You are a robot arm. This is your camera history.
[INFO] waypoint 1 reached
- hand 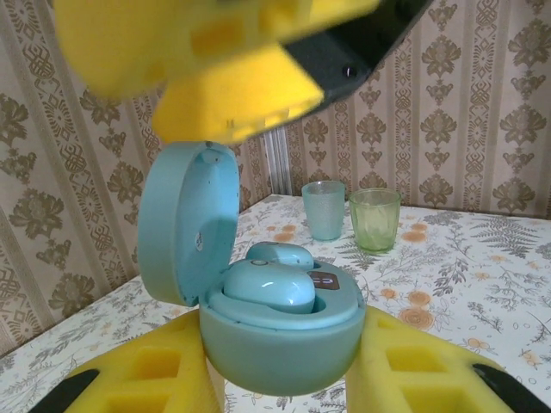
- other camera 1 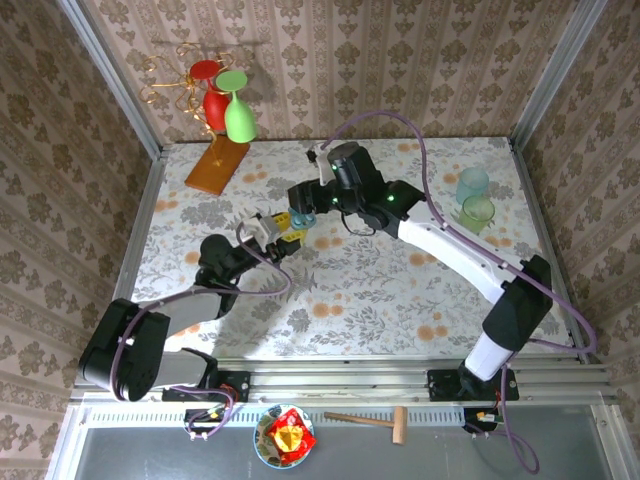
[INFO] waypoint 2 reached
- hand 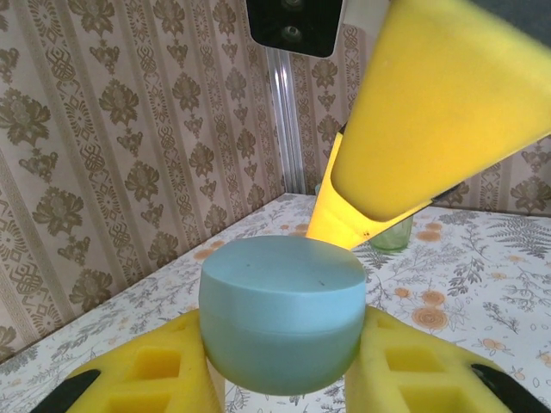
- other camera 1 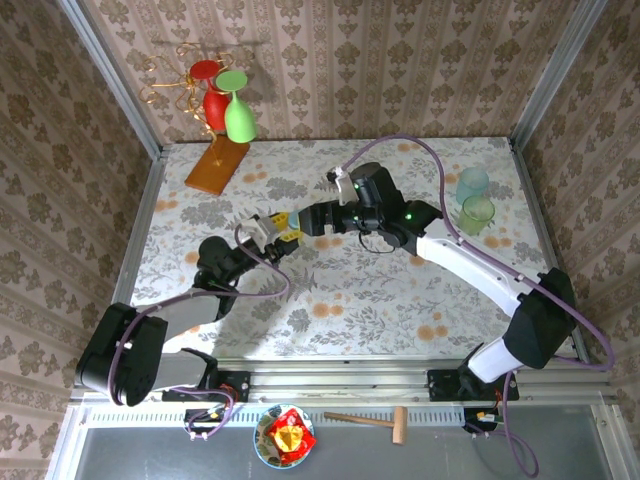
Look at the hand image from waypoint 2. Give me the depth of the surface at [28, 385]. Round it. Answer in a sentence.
It's 15 in away.

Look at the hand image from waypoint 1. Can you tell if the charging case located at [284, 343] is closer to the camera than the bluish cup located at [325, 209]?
yes

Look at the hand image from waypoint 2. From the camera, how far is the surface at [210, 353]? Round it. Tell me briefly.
Roughly 3 in.

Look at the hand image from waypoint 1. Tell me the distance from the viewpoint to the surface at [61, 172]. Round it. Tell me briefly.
Roughly 19 in.

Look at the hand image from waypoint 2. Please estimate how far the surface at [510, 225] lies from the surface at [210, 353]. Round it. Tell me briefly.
26 in

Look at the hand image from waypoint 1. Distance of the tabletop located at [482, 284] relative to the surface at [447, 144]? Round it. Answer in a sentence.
My estimate is 13 in.

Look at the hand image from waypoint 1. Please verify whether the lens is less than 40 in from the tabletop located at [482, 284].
yes

